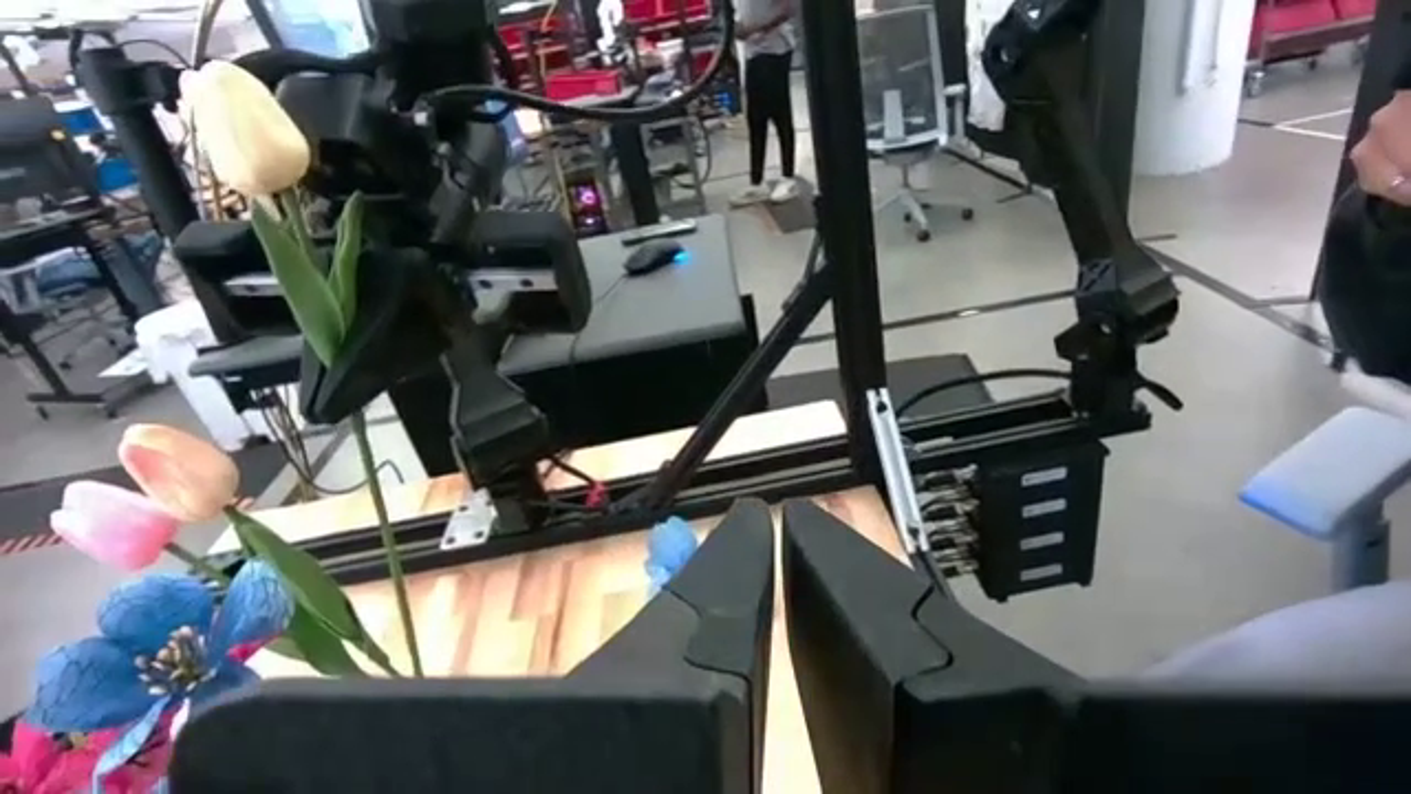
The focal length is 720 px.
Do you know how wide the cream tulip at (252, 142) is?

The cream tulip at (252, 142): about 31 millimetres.

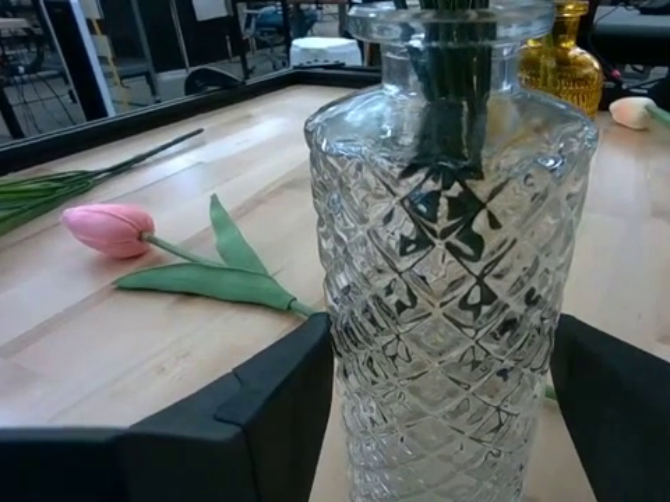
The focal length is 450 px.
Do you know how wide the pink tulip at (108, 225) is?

The pink tulip at (108, 225): about 28 millimetres.

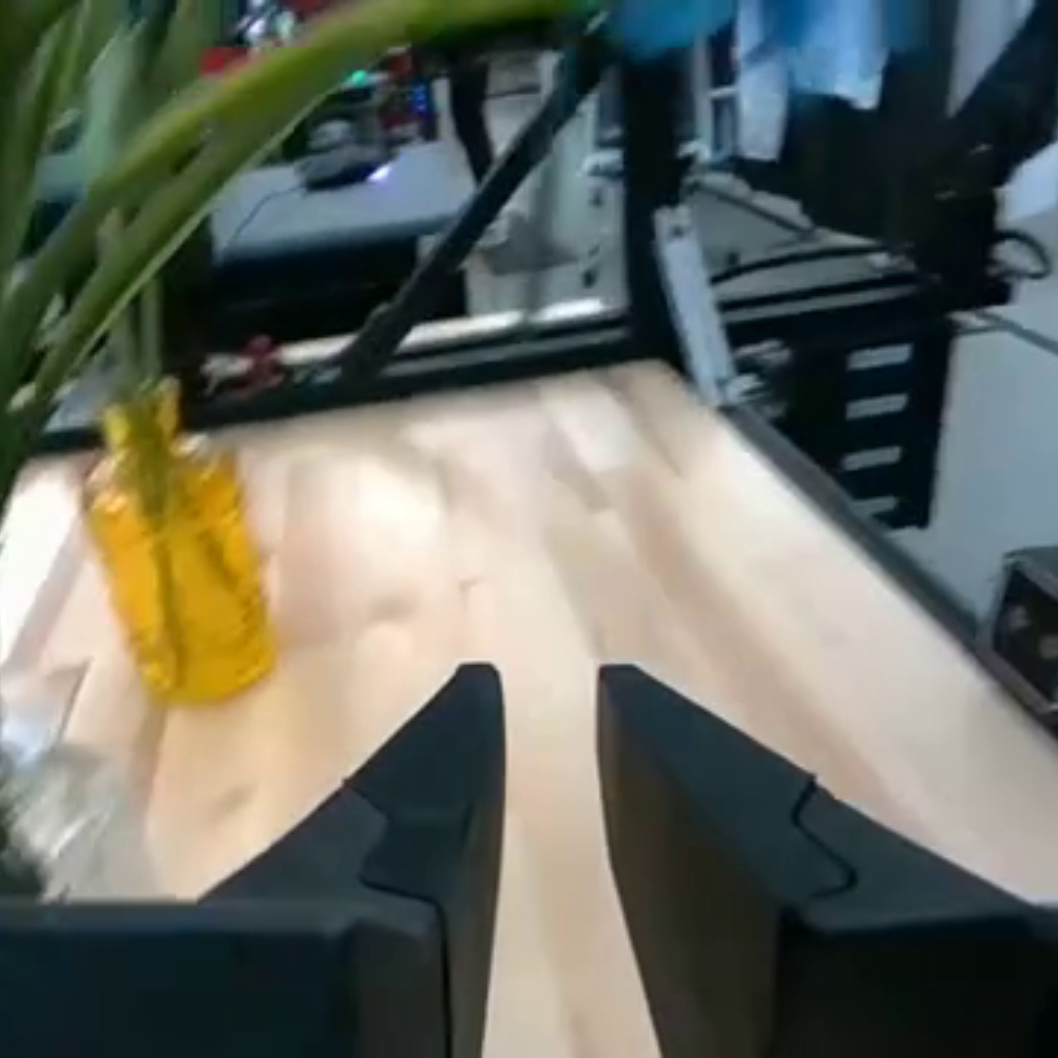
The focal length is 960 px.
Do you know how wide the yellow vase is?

The yellow vase: about 58 millimetres.

